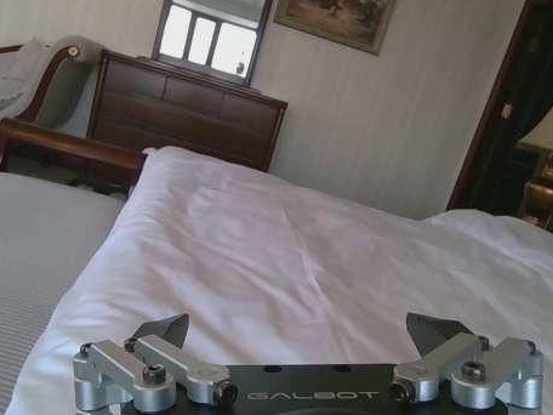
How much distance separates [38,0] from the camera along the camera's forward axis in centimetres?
310.7

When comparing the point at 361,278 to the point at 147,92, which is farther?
the point at 147,92

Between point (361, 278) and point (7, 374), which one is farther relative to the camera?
point (361, 278)

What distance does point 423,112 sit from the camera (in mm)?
3650

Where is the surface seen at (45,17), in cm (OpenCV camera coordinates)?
(-152.1, -125.0, 313.6)

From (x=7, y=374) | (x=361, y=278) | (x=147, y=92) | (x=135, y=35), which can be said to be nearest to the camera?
(x=7, y=374)

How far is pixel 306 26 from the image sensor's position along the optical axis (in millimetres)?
3361

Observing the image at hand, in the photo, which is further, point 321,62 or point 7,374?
point 321,62

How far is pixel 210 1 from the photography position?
10.548ft

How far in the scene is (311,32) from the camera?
3.38m

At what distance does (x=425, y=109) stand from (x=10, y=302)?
11.143ft

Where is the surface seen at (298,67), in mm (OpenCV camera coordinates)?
(161, -1000, 3437)

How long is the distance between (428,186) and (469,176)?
31.4 cm

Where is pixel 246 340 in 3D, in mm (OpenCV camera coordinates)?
(-33, 147, 525)

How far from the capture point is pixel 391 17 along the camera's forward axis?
11.285 feet

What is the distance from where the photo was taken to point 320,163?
3.63m

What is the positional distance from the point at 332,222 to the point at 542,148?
5.774ft

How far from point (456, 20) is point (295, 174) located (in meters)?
1.63

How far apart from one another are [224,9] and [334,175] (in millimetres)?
1415

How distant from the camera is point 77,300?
55.9 cm

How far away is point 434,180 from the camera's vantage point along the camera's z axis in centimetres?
379.8

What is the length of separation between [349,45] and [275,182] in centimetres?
230.2

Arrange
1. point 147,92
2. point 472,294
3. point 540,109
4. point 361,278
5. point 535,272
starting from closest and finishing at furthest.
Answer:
point 361,278 < point 472,294 < point 535,272 < point 147,92 < point 540,109
